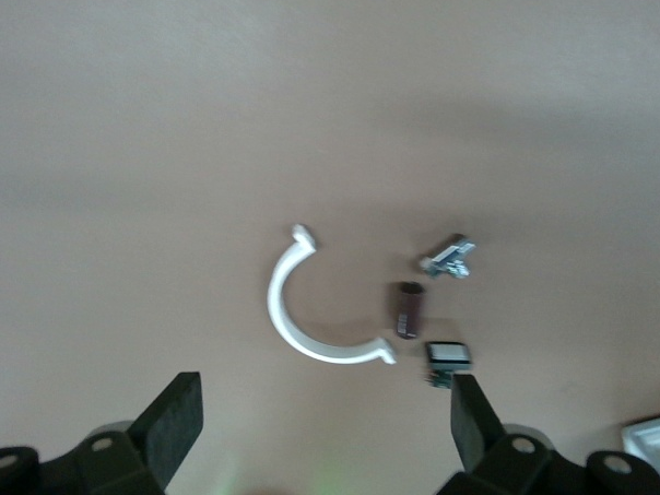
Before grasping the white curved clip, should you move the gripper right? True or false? false
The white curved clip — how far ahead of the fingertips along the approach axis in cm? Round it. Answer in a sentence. To be level with the white curved clip, the gripper must still advance 30 cm.
